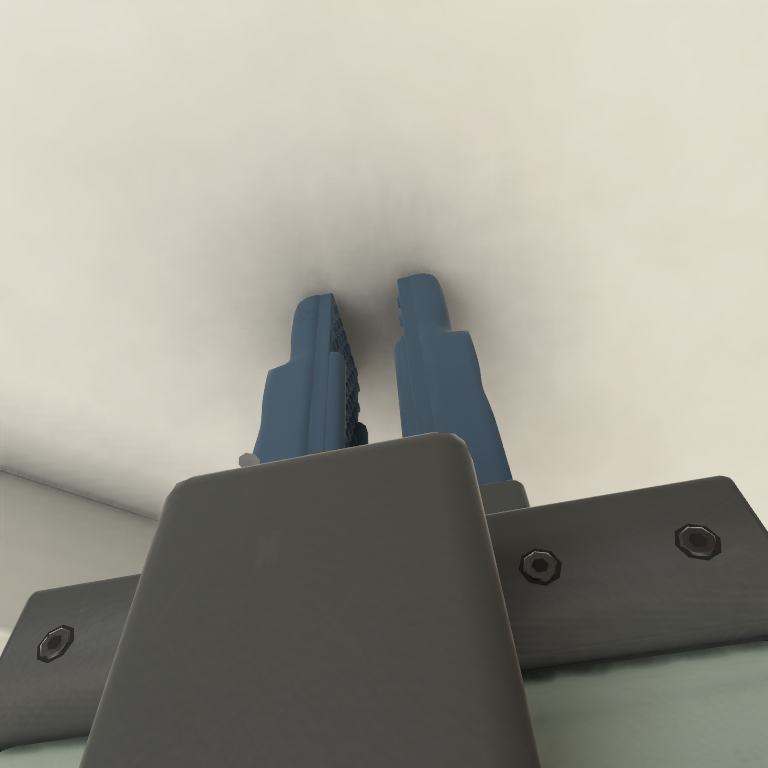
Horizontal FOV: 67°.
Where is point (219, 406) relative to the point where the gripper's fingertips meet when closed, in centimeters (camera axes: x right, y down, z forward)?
(-4.7, 2.2, 1.5)

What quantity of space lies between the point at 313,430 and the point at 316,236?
0.179 feet

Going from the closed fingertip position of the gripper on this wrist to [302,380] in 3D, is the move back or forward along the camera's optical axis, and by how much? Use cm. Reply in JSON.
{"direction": "back", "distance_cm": 3.7}

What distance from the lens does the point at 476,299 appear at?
0.15m

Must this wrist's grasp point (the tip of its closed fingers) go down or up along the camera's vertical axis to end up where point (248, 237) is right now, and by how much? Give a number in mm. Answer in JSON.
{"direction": "up", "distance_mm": 20}

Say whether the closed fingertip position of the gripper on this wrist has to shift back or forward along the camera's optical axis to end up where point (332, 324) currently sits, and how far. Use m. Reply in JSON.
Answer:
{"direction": "back", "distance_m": 0.018}

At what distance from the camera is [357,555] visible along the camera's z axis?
0.155 feet

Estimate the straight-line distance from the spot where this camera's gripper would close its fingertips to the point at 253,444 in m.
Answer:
0.06

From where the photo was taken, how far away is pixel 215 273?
145mm

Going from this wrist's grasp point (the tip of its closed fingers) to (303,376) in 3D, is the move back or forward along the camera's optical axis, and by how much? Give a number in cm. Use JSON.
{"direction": "back", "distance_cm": 3.6}

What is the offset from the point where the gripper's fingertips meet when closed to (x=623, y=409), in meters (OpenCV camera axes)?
(0.077, 0.023, 0.023)

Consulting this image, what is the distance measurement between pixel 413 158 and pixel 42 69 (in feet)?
0.25

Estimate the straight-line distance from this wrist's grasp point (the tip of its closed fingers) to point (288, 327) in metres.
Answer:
0.02

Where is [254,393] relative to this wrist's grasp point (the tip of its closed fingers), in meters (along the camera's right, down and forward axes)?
(-0.036, 0.018, 0.012)

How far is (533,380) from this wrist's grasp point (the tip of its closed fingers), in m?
0.05

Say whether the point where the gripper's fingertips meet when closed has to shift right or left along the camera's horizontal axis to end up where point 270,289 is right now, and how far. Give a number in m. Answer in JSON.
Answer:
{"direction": "left", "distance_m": 0.027}

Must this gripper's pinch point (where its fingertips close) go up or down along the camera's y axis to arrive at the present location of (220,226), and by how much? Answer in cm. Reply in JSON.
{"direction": "up", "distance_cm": 2.2}

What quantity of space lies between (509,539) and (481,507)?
0.02m

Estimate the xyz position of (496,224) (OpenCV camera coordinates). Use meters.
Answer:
(0.027, -0.039, 0.140)

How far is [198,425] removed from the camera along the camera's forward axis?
6.96 inches
